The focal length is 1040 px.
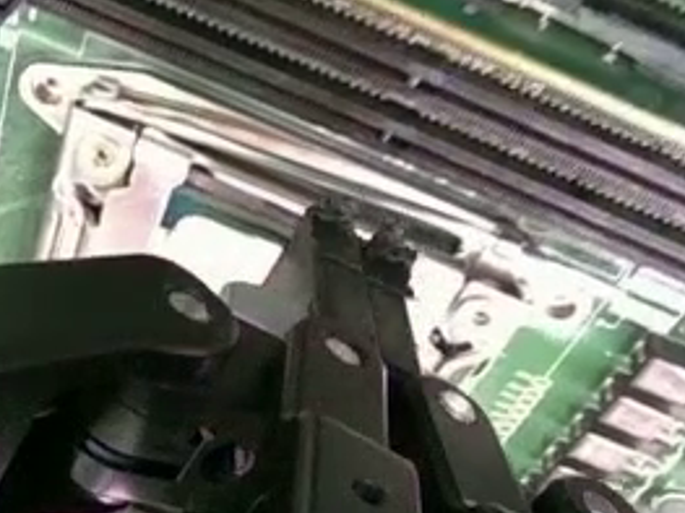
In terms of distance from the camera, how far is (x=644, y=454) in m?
0.197

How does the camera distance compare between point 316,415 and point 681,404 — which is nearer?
point 316,415

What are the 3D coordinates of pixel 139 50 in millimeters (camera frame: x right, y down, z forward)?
(-32, -32, 162)

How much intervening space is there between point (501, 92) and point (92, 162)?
0.066 meters

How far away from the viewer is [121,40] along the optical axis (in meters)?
0.159

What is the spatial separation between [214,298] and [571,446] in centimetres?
9.7

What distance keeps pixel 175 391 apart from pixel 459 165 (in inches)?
2.89

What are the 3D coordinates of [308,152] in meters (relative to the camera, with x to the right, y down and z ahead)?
(-0.006, -0.016, 0.168)

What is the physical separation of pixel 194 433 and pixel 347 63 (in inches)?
2.75

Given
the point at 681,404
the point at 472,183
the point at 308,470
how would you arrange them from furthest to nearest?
the point at 681,404
the point at 472,183
the point at 308,470

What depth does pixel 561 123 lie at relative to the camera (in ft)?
0.517

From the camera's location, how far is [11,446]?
0.314ft

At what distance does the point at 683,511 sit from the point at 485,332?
0.188 feet

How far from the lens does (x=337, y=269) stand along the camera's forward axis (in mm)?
150

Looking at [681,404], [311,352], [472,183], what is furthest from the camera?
[681,404]

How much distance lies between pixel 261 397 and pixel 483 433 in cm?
2.9

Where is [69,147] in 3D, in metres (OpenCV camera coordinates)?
(-0.046, -0.018, 0.171)

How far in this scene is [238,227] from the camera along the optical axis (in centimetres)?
17.4

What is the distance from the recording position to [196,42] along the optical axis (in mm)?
157

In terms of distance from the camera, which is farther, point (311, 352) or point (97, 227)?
point (97, 227)

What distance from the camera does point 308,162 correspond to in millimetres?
168

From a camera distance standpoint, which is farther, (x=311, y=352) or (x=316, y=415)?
(x=311, y=352)

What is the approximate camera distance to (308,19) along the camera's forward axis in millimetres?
154
